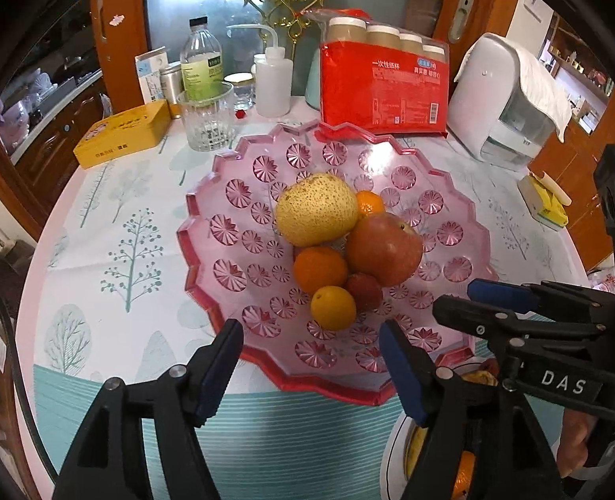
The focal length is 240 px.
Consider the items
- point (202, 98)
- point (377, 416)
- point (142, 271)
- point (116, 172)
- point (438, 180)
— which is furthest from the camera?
point (202, 98)

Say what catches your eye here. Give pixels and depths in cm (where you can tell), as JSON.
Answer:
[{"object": "red lychee", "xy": [363, 290], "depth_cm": 18.5}, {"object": "yellow pear", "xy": [316, 209], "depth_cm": 19.1}, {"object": "pink glass fruit dish", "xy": [230, 234]}, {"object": "yellow tin", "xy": [122, 131], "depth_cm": 27.6}, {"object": "white appliance", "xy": [503, 99]}, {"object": "red package", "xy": [383, 92], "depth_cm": 29.8}]

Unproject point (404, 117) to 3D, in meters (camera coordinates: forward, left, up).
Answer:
(0.339, -0.160, 0.222)

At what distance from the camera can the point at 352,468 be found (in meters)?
0.138

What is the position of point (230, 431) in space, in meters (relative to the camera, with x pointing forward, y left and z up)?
(0.148, 0.062, -0.144)

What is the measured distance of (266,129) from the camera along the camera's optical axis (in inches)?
14.01

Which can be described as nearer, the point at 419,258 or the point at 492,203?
the point at 419,258

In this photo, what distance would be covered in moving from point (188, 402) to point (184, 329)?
0.480 feet

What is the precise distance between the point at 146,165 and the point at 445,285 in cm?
41.5

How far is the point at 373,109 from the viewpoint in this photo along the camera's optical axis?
0.311 metres

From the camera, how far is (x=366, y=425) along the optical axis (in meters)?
0.160

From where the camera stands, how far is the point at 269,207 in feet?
0.786

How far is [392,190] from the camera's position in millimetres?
263

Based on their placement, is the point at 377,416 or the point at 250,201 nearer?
the point at 377,416

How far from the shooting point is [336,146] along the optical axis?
265mm

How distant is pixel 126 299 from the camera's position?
7.54 inches

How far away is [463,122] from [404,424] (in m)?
0.551

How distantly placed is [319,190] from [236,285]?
9.8 centimetres
